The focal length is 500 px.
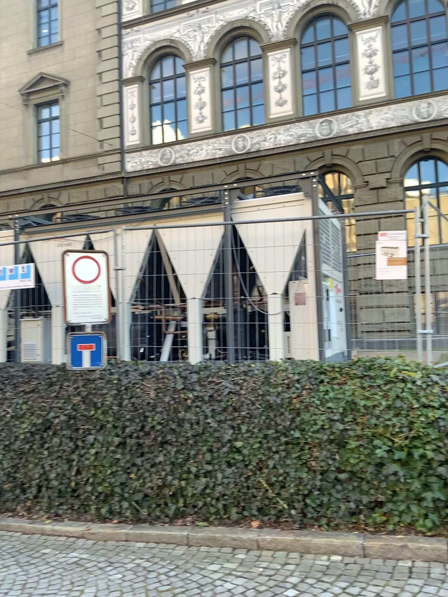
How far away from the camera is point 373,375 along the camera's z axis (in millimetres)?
4172

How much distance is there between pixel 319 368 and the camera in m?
4.45

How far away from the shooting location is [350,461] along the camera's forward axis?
399 centimetres

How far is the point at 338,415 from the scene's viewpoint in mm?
4125

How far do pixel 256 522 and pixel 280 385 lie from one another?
46.7 inches

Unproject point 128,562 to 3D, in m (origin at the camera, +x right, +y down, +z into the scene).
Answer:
(-0.74, 2.11, 3.87)

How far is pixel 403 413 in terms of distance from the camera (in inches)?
154

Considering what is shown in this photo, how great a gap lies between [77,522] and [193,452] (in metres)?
1.36

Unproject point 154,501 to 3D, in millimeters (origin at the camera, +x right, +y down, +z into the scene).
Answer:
(-649, 1970, 4660)

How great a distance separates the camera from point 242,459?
4.35 metres

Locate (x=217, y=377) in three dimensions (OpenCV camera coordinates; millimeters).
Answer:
(-57, 816, 4711)

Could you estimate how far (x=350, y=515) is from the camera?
399cm

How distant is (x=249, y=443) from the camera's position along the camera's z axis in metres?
4.35

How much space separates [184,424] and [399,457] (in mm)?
1900

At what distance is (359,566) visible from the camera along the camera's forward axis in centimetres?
351

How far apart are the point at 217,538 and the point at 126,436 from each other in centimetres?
132
